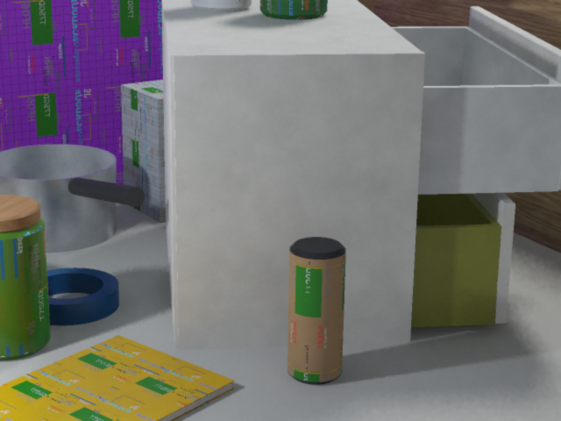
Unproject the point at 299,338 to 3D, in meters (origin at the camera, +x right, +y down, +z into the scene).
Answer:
(0.018, 0.121, 1.105)

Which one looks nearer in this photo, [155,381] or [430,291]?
[155,381]

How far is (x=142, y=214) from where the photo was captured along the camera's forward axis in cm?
160.1

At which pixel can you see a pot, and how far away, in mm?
(70, 196), 1437 mm

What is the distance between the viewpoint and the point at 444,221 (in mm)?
1401

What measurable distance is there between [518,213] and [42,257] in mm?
719

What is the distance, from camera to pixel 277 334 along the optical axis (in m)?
1.195

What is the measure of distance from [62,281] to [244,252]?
0.268 metres

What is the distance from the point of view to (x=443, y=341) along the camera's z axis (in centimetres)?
121.6

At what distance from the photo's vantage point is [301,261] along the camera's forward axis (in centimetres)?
108.0

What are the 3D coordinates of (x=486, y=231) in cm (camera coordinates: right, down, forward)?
(21.2, 2.2, 120.4)

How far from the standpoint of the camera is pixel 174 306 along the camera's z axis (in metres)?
1.177

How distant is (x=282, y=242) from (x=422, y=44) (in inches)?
17.86

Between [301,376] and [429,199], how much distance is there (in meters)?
0.430

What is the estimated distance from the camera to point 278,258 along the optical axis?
1.169m

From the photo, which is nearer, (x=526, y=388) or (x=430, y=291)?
(x=526, y=388)

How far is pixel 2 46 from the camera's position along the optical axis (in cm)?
191.0
